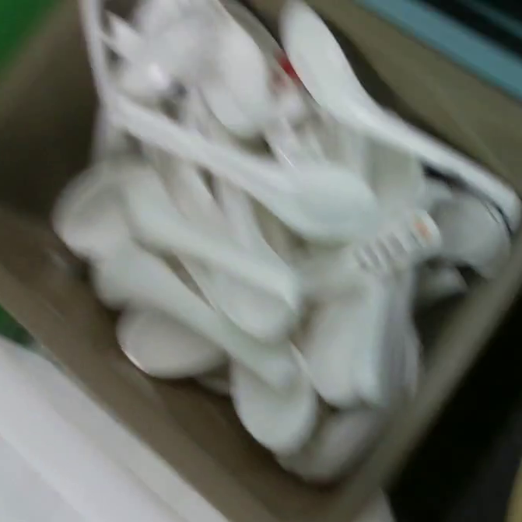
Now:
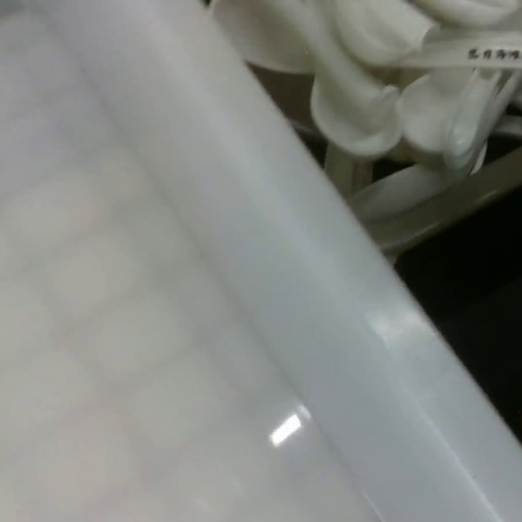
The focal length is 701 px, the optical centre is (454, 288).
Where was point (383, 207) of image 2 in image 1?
[321, 476]
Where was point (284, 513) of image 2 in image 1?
out of view
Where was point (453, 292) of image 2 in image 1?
[444, 471]
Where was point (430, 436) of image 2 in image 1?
out of view
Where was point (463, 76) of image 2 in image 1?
[356, 295]
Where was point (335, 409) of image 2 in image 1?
out of view
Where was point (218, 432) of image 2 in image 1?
out of view
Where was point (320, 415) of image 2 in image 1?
out of view
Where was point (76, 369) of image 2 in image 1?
out of view
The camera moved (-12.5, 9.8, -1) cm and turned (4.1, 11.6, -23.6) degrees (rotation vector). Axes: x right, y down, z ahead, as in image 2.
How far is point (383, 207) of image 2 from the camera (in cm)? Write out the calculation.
Same point in image 1: (321, 476)
Lens distortion: small
With the camera's turn undone = (321, 476) rotated by (-4.1, -11.6, 23.6) degrees = (82, 439)
Disparity in x = 82 - 383 = -301 px
Pixels from centre = 82 - 454 = -372 px
Depth = (focal length × move right - pixels from centre × move ahead) / disparity = (701 × (-12.5) - (-372) × (-1)) / (-301) = (-8762.5 - 372) / (-301) = -9134.5 / (-301) = 30.3 cm
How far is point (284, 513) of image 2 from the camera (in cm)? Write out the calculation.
Same point in image 1: out of view, so can't triangulate
Depth ≈ 32.5 cm
